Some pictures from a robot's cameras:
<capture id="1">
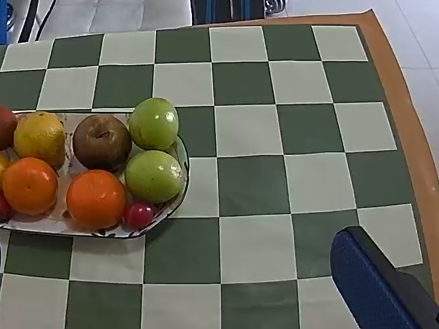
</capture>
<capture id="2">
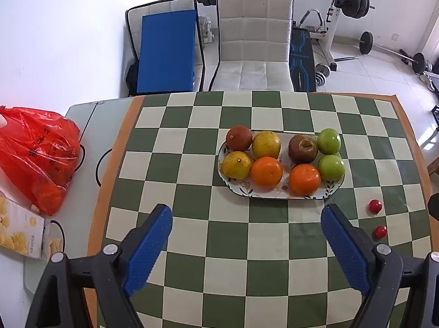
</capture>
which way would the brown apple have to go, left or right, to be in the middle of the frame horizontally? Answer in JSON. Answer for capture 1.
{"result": "right"}
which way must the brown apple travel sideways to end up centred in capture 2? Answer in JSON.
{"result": "left"}
